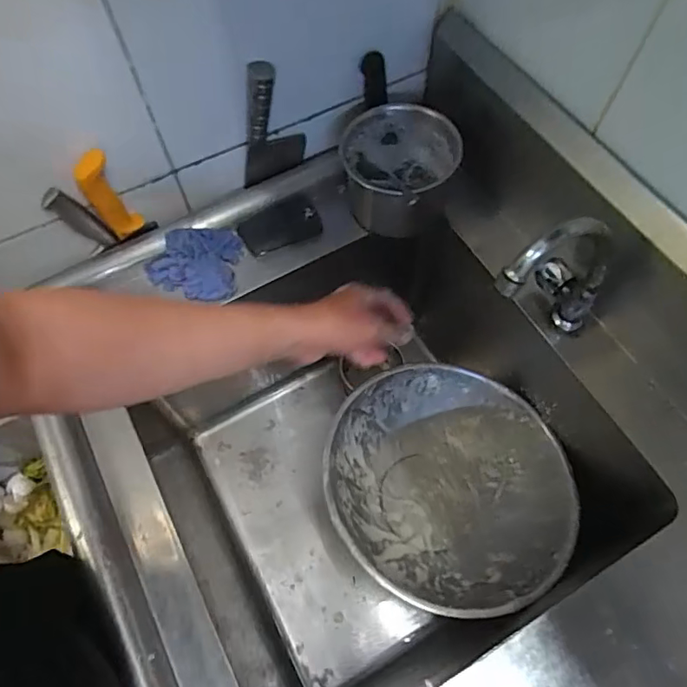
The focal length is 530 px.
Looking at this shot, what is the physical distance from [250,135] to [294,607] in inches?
28.26

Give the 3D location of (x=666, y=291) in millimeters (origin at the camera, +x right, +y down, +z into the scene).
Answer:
(369, -59, 600)

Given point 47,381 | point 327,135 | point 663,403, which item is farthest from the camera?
point 327,135

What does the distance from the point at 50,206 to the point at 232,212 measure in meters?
0.223

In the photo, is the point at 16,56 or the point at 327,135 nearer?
the point at 16,56

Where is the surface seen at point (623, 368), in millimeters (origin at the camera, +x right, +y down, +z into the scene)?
(353, 31, 662)

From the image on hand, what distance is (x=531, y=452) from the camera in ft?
2.604

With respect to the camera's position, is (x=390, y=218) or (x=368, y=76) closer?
(x=368, y=76)

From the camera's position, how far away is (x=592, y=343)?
68.0 cm

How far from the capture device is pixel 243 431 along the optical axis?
0.966 metres

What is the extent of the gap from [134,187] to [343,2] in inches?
13.37

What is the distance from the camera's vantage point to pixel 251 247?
73.0cm

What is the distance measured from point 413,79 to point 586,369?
0.468m

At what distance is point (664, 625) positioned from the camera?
53.8 centimetres

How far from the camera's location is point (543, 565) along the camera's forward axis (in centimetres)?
69.1

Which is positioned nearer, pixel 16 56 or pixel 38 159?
pixel 16 56

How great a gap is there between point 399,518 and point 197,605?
1.089 ft

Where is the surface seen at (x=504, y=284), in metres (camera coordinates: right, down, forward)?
(0.144, -0.053, 0.469)

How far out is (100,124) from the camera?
1.844 feet

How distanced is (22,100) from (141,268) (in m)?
0.248

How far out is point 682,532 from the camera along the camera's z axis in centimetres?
57.5

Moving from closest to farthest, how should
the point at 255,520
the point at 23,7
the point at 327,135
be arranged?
1. the point at 23,7
2. the point at 327,135
3. the point at 255,520

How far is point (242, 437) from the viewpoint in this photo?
3.155 feet
